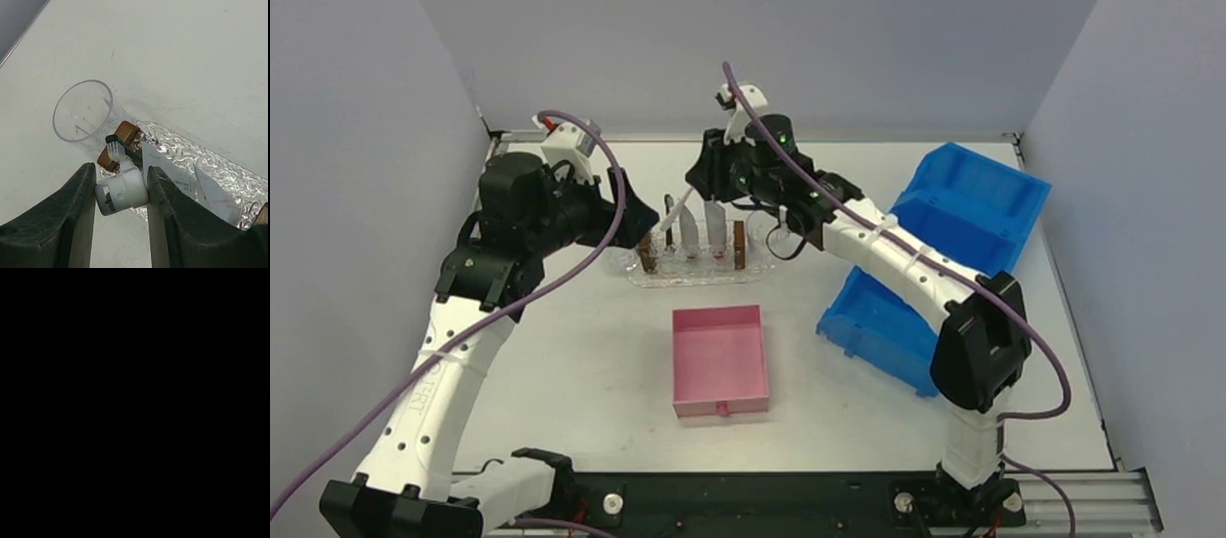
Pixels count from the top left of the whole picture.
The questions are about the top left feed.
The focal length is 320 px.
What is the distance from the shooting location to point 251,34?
438 millimetres

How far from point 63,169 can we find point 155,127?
0.149 m

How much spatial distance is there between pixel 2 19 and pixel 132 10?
0.880ft

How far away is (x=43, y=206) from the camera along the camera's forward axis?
9.3cm

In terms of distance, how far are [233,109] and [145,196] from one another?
31.3 centimetres

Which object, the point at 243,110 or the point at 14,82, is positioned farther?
the point at 14,82

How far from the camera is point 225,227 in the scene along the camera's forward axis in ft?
0.255

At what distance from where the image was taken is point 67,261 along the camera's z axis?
68mm

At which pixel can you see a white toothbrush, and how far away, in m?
(123, 192), 0.129 m

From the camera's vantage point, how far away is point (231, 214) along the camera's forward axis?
0.262 m

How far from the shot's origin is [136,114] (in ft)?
1.501

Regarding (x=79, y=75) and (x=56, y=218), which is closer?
(x=56, y=218)

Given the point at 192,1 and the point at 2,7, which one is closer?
the point at 192,1

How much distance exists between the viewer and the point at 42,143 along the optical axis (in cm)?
49.7

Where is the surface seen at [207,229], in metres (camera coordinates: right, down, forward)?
(0.018, 0.023, 0.076)

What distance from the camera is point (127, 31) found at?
513mm

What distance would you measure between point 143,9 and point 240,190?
32.2cm

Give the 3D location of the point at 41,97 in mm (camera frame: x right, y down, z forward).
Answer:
(-153, -60, 528)
